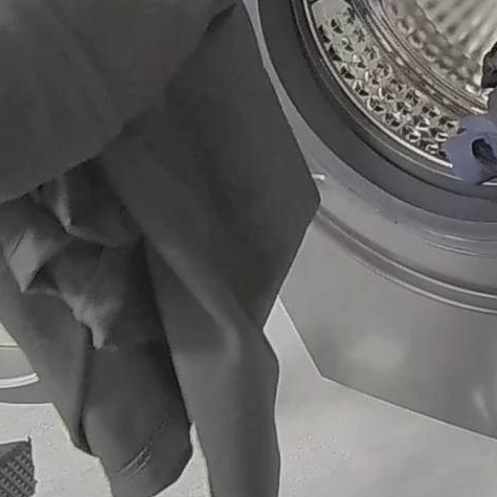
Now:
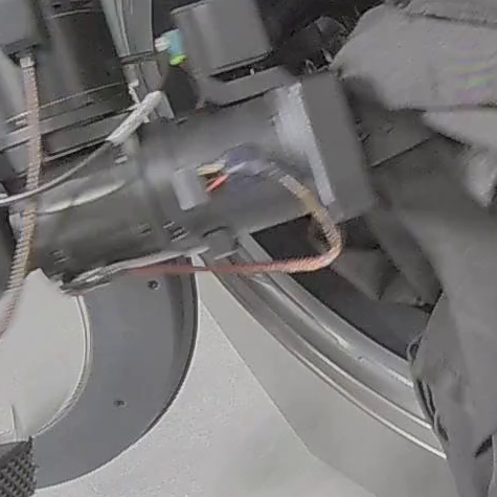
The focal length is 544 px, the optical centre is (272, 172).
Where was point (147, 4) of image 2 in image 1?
out of view
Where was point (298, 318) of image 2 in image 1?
[339, 207]
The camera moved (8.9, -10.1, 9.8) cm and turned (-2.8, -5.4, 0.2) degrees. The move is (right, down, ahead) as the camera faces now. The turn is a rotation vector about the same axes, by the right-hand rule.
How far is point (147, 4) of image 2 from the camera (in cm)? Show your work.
Same point in image 1: out of view, so can't triangulate
Depth ≈ 26.1 cm
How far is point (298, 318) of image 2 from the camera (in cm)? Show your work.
Same point in image 1: (339, 207)
Lens distortion: small
With the camera's turn undone = (339, 207) rotated by (2.8, 5.4, -0.2) degrees = (392, 180)
Disparity in y = 180 - 318 = -138 px
Pixels from centre = 180 - 172 = 8 px
Depth = (focal length × move down - pixels from centre × move ahead) / disparity = (544 × (-10.1) - 8 × 9.8) / (-138) = (-5494.4 - 78.4) / (-138) = -5572.8 / (-138) = 40.4 cm
